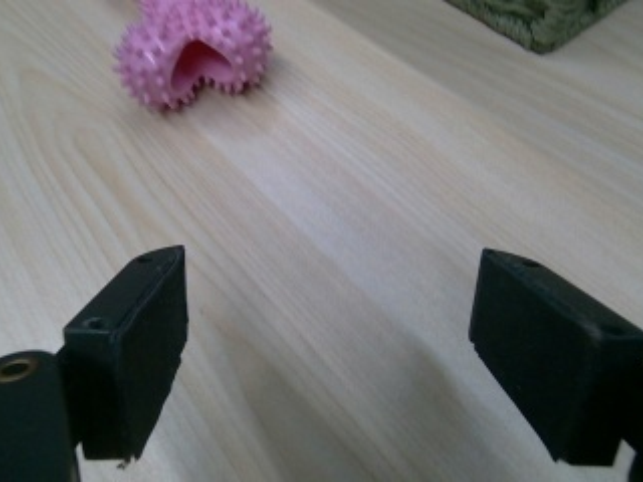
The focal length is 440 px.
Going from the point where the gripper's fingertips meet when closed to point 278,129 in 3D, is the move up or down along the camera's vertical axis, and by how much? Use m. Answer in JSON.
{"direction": "up", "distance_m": 0.049}

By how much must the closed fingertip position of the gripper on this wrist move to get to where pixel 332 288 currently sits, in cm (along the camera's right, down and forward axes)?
(0.3, 0.8, 2.1)

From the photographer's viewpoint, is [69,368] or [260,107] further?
[260,107]

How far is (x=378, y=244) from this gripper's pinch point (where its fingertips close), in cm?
3.4

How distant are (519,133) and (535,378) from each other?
10.9 centimetres

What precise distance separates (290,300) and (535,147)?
0.335 ft

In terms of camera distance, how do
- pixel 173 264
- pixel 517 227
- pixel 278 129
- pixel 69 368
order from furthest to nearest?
1. pixel 278 129
2. pixel 517 227
3. pixel 173 264
4. pixel 69 368

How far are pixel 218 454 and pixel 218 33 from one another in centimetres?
13.5

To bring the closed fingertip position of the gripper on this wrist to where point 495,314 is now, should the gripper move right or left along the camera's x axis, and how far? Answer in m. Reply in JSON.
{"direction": "right", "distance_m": 0.035}

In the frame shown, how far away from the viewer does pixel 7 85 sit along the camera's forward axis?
0.18 meters

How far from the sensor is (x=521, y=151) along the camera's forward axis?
158mm

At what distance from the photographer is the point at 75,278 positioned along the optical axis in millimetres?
136

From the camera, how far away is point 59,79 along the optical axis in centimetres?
18.1

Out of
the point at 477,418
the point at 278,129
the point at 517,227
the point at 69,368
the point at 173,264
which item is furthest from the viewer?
the point at 278,129

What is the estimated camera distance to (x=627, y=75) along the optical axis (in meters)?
0.17

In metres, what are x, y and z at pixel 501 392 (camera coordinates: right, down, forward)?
(0.047, 0.040, 0.119)

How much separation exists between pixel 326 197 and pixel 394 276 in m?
0.04

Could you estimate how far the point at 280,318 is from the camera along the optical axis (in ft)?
0.42

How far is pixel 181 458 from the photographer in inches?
4.37

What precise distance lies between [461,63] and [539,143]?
4.7 cm

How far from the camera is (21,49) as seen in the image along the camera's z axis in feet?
0.63

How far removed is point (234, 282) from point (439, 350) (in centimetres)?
6.3

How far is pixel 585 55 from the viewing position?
181 mm

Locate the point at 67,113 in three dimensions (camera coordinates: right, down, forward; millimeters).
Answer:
(-105, -53, 171)

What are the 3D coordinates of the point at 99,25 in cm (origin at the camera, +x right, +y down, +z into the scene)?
(-10.6, -10.3, 19.9)
